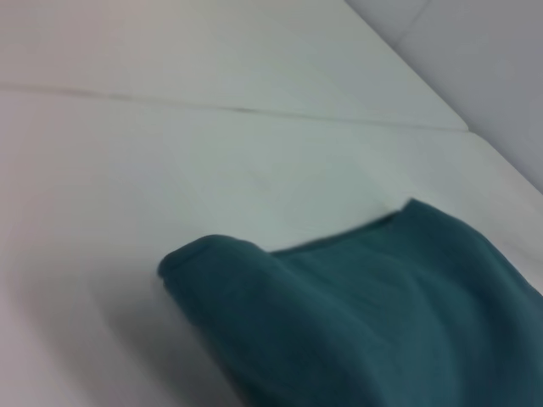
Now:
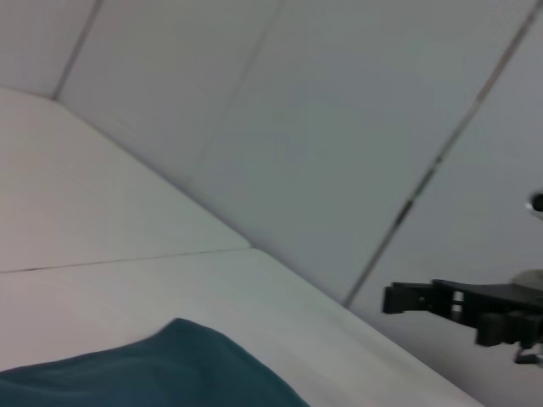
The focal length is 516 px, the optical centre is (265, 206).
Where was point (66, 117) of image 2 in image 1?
out of view
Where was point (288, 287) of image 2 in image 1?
[512, 188]
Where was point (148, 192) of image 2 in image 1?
[360, 44]
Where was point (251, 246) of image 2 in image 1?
[469, 129]
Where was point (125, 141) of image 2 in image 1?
out of view
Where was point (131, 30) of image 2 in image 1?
out of view
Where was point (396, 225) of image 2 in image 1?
out of view
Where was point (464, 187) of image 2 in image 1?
out of view
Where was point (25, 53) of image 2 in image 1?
out of view
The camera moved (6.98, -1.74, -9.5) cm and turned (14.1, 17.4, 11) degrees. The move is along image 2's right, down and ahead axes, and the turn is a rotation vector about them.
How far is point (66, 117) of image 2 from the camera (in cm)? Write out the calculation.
Match in image 1: out of view, so can't triangulate
Depth by eye ≈ 104.2 cm
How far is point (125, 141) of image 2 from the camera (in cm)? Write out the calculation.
Match in image 1: out of view, so can't triangulate
Depth by eye ≈ 103.3 cm
